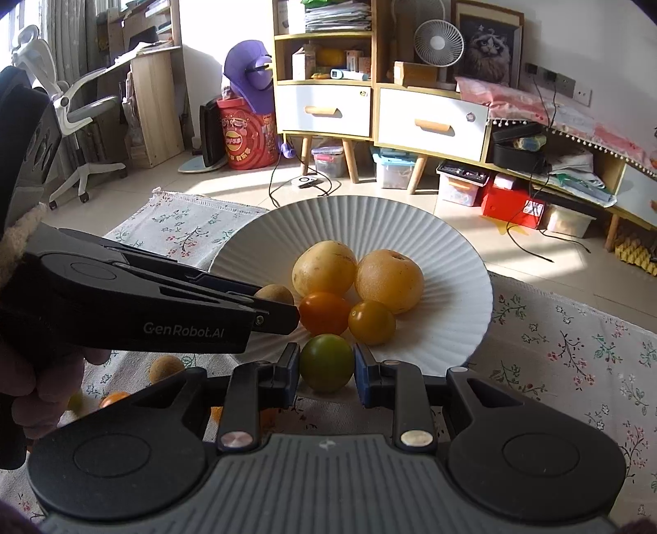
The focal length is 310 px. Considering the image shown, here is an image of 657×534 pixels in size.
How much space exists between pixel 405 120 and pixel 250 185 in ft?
2.127

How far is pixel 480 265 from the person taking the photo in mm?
213

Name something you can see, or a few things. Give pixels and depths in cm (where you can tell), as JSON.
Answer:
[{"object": "white ribbed plate", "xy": [452, 296], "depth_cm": 21.0}, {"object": "green tomato", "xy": [327, 362], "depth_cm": 13.0}, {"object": "small brown round fruit", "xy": [274, 294]}, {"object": "orange tomato", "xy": [325, 312], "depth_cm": 19.3}, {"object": "yellow tomato", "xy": [372, 323], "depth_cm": 18.3}]

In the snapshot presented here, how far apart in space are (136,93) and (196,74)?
35.8 centimetres

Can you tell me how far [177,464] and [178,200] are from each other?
408 mm

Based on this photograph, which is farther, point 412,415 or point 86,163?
point 86,163

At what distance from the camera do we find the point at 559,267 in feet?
2.510

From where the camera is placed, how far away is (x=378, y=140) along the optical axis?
0.971 m

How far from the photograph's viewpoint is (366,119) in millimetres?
937

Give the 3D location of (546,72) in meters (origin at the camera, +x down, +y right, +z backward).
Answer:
(-0.770, 0.822, -0.707)

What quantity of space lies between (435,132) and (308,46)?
22.35 inches

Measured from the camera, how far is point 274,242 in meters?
0.263

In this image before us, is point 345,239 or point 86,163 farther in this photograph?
point 86,163

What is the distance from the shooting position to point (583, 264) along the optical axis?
2.532ft

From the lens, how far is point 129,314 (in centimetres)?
7.6

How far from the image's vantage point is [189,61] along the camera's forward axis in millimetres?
1272

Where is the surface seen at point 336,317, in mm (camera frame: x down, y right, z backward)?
(24, 7, -193)
